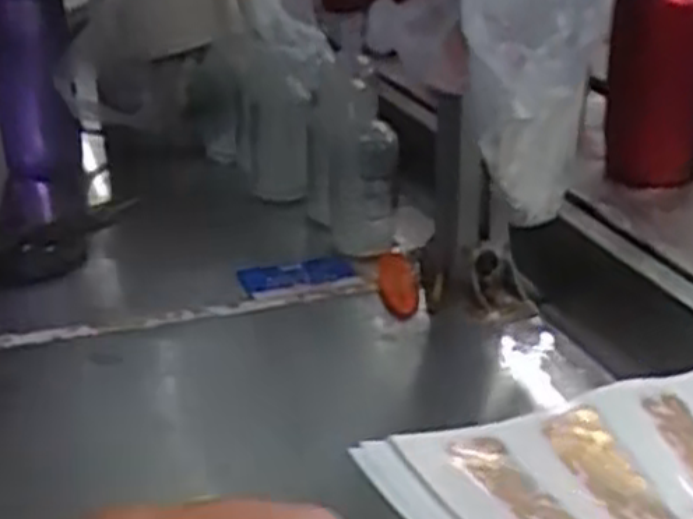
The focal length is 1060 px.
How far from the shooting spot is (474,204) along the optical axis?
720 millimetres

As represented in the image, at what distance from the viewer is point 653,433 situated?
47.2cm

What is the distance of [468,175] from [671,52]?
9.98 inches

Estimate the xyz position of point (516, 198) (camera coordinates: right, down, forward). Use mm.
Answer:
(98, -35, 618)

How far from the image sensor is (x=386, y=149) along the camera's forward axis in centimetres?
81.5

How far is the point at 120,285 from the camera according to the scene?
813 mm

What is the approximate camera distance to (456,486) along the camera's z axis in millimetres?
421

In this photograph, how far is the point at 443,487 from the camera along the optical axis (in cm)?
41.9

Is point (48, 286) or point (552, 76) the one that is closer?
point (552, 76)

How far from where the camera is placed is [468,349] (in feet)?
2.42

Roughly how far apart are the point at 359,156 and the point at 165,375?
8.93 inches

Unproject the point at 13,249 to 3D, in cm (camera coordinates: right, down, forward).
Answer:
(-25.5, -0.8, 81.8)

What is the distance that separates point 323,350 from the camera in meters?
0.76

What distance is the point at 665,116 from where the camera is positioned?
0.86 meters

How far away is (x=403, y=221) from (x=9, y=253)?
0.31m

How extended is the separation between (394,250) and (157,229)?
204 mm

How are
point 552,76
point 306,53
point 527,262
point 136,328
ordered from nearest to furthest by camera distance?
1. point 552,76
2. point 136,328
3. point 527,262
4. point 306,53

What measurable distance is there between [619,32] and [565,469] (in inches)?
20.15

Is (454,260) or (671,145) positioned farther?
(671,145)

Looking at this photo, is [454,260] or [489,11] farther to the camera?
[454,260]

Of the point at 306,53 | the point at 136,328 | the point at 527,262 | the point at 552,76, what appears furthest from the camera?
the point at 306,53

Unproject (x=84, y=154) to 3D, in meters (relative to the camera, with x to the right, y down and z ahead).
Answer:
(-0.254, -0.102, 1.044)

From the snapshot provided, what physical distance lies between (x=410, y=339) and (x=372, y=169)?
16.6 centimetres
